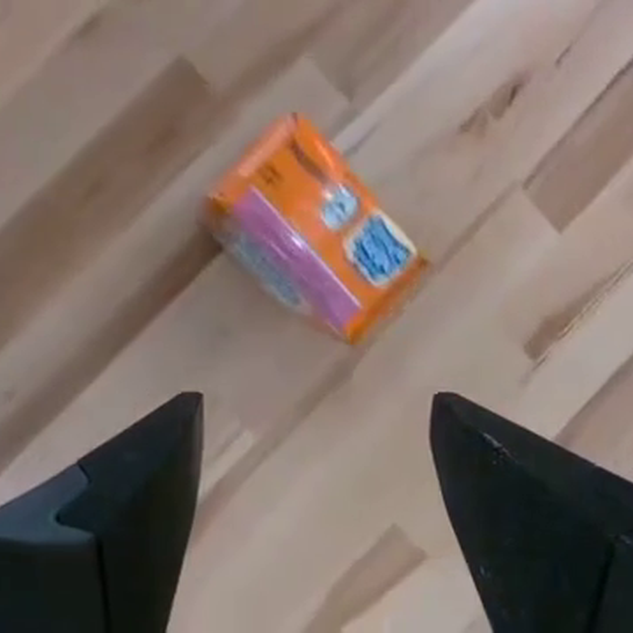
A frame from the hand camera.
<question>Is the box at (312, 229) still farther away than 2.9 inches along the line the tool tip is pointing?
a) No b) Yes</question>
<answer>b</answer>
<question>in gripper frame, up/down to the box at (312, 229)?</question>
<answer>up: 0.7 inches</answer>
